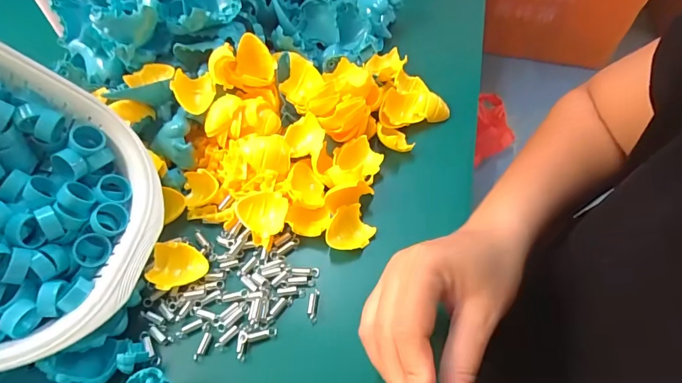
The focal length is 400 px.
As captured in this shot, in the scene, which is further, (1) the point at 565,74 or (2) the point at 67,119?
(1) the point at 565,74

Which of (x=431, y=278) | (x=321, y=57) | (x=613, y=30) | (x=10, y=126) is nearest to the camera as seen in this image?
(x=431, y=278)

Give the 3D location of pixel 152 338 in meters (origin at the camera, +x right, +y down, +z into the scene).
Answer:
(-0.148, 0.115, 0.317)

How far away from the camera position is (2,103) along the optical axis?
0.978 ft

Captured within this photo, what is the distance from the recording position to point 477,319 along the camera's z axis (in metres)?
0.231

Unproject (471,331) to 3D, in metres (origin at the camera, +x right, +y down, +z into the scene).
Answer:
(0.074, 0.080, 0.230)

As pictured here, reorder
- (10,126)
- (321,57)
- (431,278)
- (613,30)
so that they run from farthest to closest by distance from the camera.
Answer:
(613,30) > (321,57) > (10,126) > (431,278)

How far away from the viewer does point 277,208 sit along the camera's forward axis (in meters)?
0.351

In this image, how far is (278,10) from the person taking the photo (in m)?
0.441

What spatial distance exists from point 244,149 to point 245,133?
25 mm

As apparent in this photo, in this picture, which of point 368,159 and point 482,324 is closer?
point 482,324

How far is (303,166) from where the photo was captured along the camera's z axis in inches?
14.96

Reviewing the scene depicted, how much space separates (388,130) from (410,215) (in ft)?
0.305

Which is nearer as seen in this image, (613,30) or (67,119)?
(67,119)

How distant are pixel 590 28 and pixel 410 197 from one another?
1.430 meters

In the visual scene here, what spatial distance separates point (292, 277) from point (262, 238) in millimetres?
42

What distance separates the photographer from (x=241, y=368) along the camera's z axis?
30.6 cm

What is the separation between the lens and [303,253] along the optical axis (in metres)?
0.360

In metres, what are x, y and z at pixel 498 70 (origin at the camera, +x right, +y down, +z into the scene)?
(0.604, -0.465, 1.543)

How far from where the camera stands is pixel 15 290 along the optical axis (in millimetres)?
291

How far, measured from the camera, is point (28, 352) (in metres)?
0.261

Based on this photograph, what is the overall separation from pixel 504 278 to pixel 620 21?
165.6 centimetres

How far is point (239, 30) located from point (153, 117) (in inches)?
5.03
